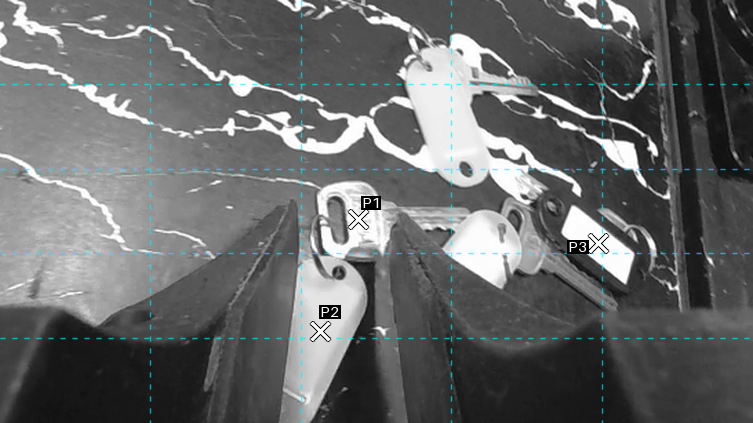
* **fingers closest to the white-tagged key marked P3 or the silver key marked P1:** The silver key.
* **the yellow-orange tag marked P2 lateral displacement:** 4 mm to the left.
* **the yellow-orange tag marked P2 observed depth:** 139 mm.
